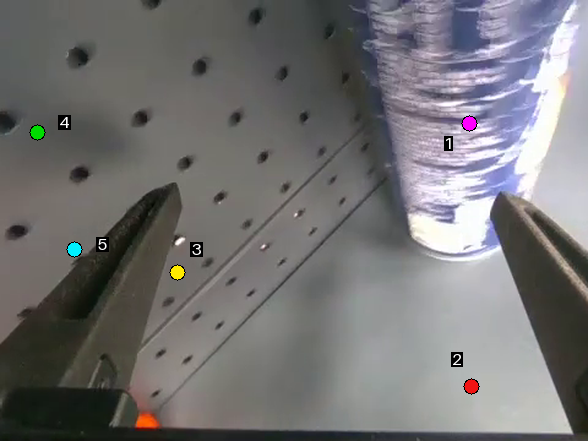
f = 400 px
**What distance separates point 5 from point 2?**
17.6 centimeters

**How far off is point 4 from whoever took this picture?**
10.9 centimeters

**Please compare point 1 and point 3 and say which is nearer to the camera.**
point 1

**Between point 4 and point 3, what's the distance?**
8.3 centimeters

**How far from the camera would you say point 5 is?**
13.6 centimeters

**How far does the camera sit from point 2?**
18.3 centimeters

